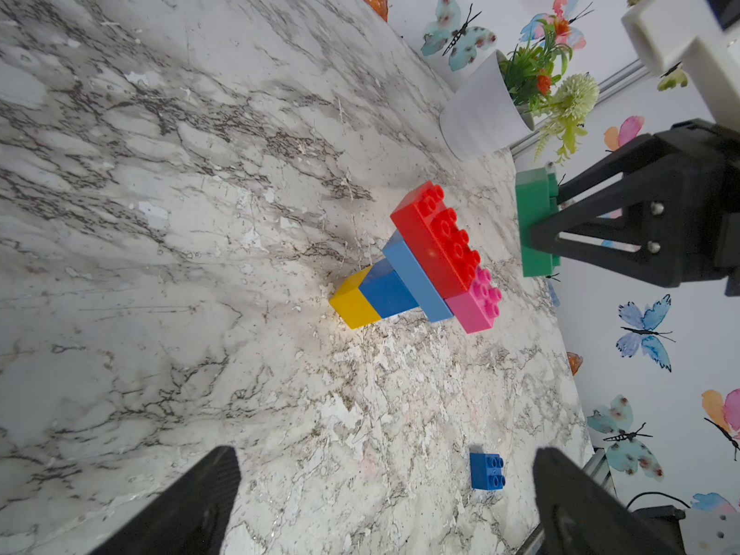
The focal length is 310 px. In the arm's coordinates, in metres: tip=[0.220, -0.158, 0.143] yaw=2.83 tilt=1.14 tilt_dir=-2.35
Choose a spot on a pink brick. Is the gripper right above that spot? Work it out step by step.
Pink brick: at (473, 305)
Where the gripper would land: (220, 458)
Gap right in the picture ≈ 0.097 m
Gap up in the picture ≈ 0.081 m
Picture right, in the arm's axes = (cos(yaw), sin(yaw)) = (cos(2.83), sin(2.83)) = (-0.952, 0.307)
Picture up, in the arm's axes = (-sin(yaw), cos(yaw)) = (-0.307, -0.952)
Move = gap right × picture right + gap up × picture up = 0.097 × (-0.952, 0.307) + 0.081 × (-0.307, -0.952) = (-0.117, -0.047) m
Target = tip + move = (0.220, -0.158) + (-0.117, -0.047) = (0.103, -0.205) m
Distance to move = √((-0.117)² + (-0.047)²) = 0.126 m
Lined up (within 0.02 m)? 0.126 ≥ 0.02, so no
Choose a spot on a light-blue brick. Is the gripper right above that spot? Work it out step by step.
Light-blue brick: at (396, 251)
Where the gripper would land: (220, 458)
Gap right in the picture ≈ 0.051 m
Gap up in the picture ≈ 0.110 m
Picture right, in the arm's axes = (cos(yaw), sin(yaw)) = (cos(2.83), sin(2.83)) = (-0.952, 0.307)
Picture up, in the arm's axes = (-sin(yaw), cos(yaw)) = (-0.307, -0.952)
Move = gap right × picture right + gap up × picture up = 0.051 × (-0.952, 0.307) + 0.110 × (-0.307, -0.952) = (-0.082, -0.089) m
Target = tip + move = (0.220, -0.158) + (-0.082, -0.089) = (0.138, -0.247) m
Distance to move = √((-0.082)² + (-0.089)²) = 0.121 m
Lined up (within 0.02 m)? 0.121 ≥ 0.02, so no
